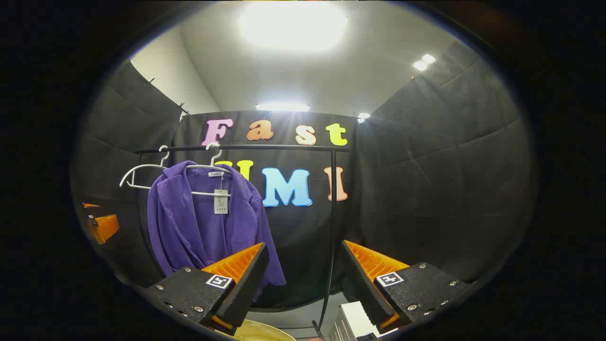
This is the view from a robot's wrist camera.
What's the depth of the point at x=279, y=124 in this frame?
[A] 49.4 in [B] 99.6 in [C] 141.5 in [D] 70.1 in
[A]
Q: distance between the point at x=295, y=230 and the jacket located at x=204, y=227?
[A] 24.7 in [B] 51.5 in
[A]
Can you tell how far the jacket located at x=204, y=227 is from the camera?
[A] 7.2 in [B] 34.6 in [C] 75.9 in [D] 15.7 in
[D]
